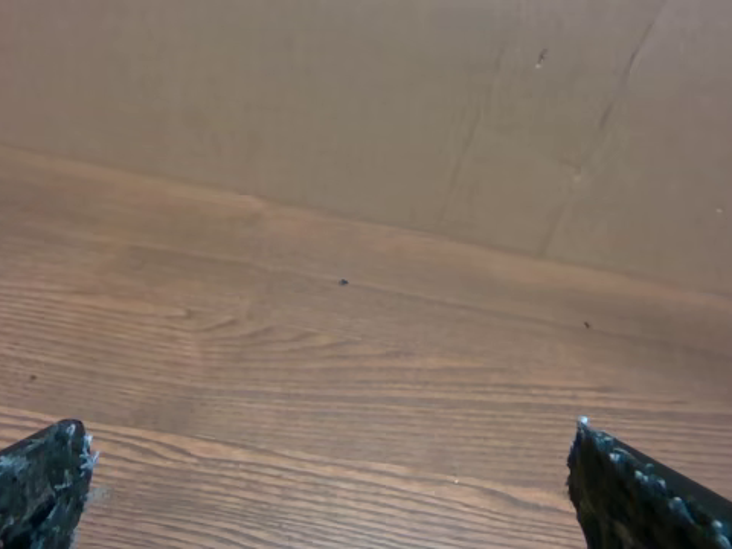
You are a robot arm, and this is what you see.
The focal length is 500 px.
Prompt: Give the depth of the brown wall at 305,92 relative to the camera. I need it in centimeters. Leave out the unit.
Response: 56

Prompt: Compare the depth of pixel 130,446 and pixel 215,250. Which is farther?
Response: pixel 215,250

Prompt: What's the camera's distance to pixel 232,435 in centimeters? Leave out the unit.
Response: 30

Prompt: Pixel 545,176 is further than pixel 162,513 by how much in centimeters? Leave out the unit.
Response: 38

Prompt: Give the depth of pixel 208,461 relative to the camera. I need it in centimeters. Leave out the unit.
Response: 28

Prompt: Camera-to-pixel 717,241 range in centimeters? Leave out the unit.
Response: 68

